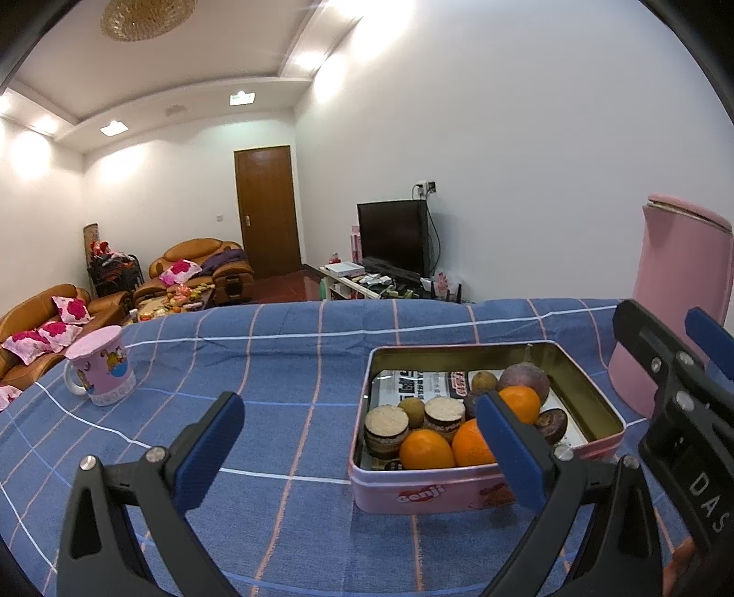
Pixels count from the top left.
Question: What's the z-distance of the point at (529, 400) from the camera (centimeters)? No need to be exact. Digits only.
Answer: 18

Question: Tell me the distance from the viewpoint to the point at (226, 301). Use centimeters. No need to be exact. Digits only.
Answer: 305

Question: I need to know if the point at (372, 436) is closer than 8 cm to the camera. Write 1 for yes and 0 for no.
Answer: 0

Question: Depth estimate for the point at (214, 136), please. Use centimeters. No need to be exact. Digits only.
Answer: 325

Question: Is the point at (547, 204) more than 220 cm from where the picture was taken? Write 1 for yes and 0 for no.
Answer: 0

